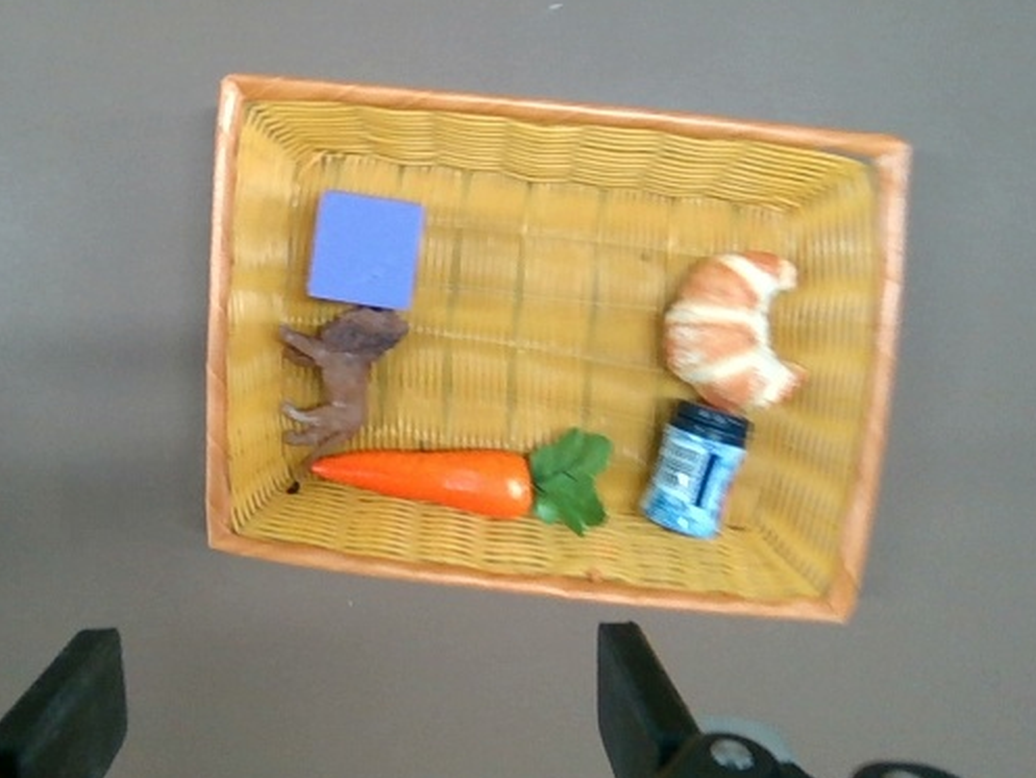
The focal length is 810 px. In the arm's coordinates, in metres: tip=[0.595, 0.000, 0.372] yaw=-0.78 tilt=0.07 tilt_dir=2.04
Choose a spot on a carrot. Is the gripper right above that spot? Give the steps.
Carrot: pixel (545, 484)
Going straight down, the gripper lands at: (433, 380)
Gap right in the image ≈ 0.072 m
Gap up in the image ≈ -0.064 m
Image right, in the arm's axes = (cos(yaw), sin(yaw)) = (cos(-0.78), sin(-0.78)) = (0.711, -0.703)
Image up, in the arm's axes = (-sin(yaw), cos(yaw)) = (0.703, 0.711)
Move = gap right × image right + gap up × image up = 0.072 × (0.711, -0.703) + (-0.064) × (0.703, 0.711) = (0.006, -0.096) m
Target = tip + move = (0.595, 0.000) + (0.006, -0.096) = (0.601, -0.096) m
Length of the move = √(0.006² + (-0.096)²) = 0.096 m
Lined up (within 0.02 m)? 0.096 ≥ 0.02, so no
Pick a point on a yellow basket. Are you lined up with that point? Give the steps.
Yellow basket: pixel (572, 213)
Going straight down, the gripper lands at: (433, 380)
Gap right in the image ≈ 0.090 m
Gap up in the image ≈ 0.108 m
Image right, in the arm's axes = (cos(yaw), sin(yaw)) = (cos(-0.78), sin(-0.78)) = (0.711, -0.703)
Image up, in the arm's axes = (-sin(yaw), cos(yaw)) = (0.703, 0.711)
Move = gap right × image right + gap up × image up = 0.090 × (0.711, -0.703) + 0.108 × (0.703, 0.711) = (0.140, 0.014) m
Target = tip + move = (0.595, 0.000) + (0.140, 0.014) = (0.735, 0.014) m
Length of the move = √(0.140² + 0.014²) = 0.141 m
Lined up (within 0.02 m)? 0.141 ≥ 0.02, so no
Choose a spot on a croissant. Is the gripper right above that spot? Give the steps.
Croissant: pixel (716, 324)
Going straight down, the gripper lands at: (433, 380)
Gap right in the image ≈ 0.171 m
Gap up in the image ≈ 0.039 m
Image right, in the arm's axes = (cos(yaw), sin(yaw)) = (cos(-0.78), sin(-0.78)) = (0.711, -0.703)
Image up, in the arm's axes = (-sin(yaw), cos(yaw)) = (0.703, 0.711)
Move = gap right × image right + gap up × image up = 0.171 × (0.711, -0.703) + 0.039 × (0.703, 0.711) = (0.149, -0.092) m
Target = tip + move = (0.595, 0.000) + (0.149, -0.092) = (0.744, -0.092) m
Length of the move = √(0.149² + (-0.092)²) = 0.175 m
Lined up (within 0.02 m)? 0.175 ≥ 0.02, so no
